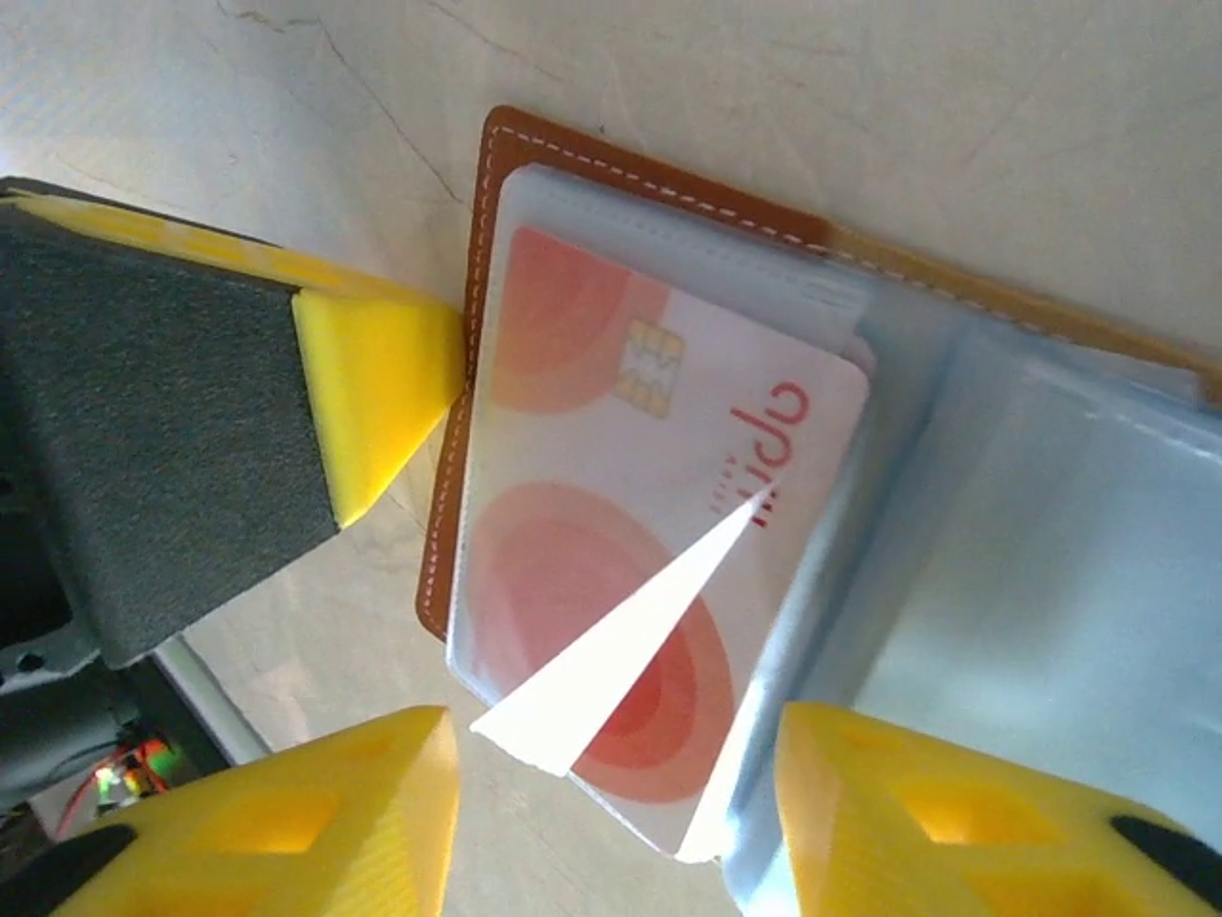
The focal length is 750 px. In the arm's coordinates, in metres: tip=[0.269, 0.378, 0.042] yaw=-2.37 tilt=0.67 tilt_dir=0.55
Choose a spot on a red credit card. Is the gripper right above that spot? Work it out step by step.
Red credit card: at (631, 480)
Going straight down, the gripper lands at: (692, 675)
Error right in the picture ≈ -0.010 m
Error up in the picture ≈ 0.027 m
Picture right, in the arm's axes = (cos(yaw), sin(yaw)) = (cos(-2.37), sin(-2.37)) = (-0.717, -0.697)
Picture up, in the arm's axes = (-sin(yaw), cos(yaw)) = (0.697, -0.717)
Move = error right × picture right + error up × picture up = -0.010 × (-0.717, -0.697) + 0.027 × (0.697, -0.717) = (0.026, -0.012) m
Goal = tip + move = (0.269, 0.378) + (0.026, -0.012) = (0.295, 0.366) m
Distance to move = √(0.026² + (-0.012)²) = 0.029 m
Lined up (within 0.02 m)? 0.029 ≥ 0.02, so no
